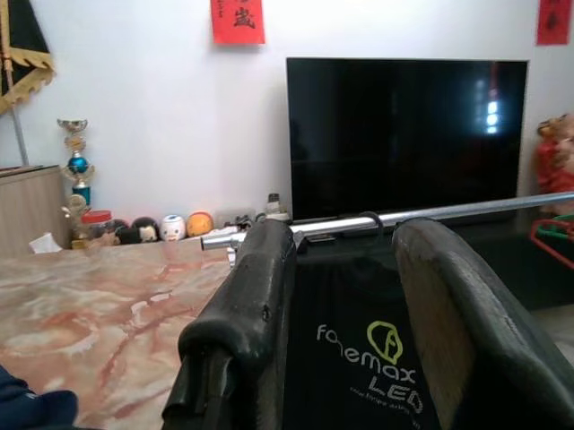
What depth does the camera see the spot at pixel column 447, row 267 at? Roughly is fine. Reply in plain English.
In camera coordinates, the spot at pixel column 447, row 267 has a depth of 71 mm.
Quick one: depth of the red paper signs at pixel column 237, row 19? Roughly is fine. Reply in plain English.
Along the camera's viewing axis, the red paper signs at pixel column 237, row 19 are 1312 mm out.
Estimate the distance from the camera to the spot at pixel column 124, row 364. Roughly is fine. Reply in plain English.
Looking through the camera, the spot at pixel column 124, row 364 is about 378 mm away.
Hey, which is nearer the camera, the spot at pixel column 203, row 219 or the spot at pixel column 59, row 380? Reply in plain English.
Of the spot at pixel column 203, row 219 and the spot at pixel column 59, row 380, the camera is closer to the spot at pixel column 59, row 380.
